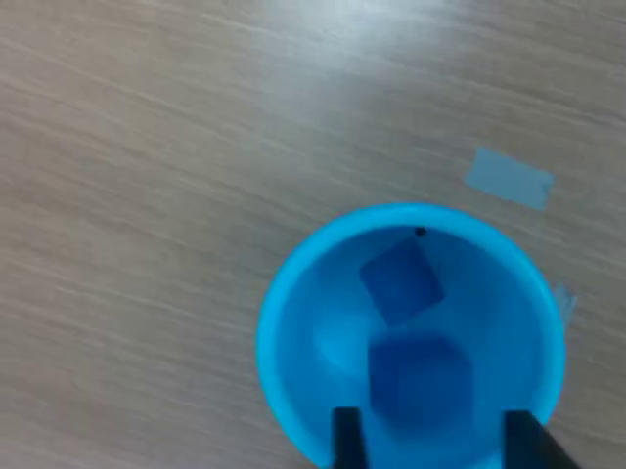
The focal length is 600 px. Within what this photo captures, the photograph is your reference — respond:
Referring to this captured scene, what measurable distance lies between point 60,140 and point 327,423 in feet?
0.580

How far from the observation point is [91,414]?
0.298m

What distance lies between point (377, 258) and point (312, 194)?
0.043m

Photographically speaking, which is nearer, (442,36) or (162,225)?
(442,36)

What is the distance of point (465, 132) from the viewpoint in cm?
25.6

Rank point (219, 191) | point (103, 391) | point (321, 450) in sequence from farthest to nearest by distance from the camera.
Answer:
1. point (103, 391)
2. point (219, 191)
3. point (321, 450)

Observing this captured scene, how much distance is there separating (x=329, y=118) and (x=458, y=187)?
64 mm

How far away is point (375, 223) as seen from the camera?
0.194 metres

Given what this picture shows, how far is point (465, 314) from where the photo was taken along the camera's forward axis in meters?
0.256

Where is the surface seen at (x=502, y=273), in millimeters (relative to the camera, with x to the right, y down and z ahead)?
(69, 13, 217)

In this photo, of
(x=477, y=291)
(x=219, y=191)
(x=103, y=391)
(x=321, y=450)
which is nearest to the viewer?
(x=321, y=450)

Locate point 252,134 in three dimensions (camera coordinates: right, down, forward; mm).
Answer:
(-27, -46, 268)

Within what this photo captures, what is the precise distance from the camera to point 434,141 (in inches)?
10.17

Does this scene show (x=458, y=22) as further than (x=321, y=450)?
Yes

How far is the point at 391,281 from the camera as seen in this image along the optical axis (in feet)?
0.792

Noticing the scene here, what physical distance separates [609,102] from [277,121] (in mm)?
139

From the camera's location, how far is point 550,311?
188mm

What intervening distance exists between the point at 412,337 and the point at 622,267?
93mm

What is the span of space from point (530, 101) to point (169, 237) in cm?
17.0

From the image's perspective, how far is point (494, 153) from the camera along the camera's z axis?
0.840 feet

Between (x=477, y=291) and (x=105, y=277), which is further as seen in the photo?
(x=105, y=277)

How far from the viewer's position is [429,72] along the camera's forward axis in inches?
10.03

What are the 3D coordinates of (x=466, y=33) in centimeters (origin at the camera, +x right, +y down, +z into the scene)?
(6.4, -8.4, 25.1)
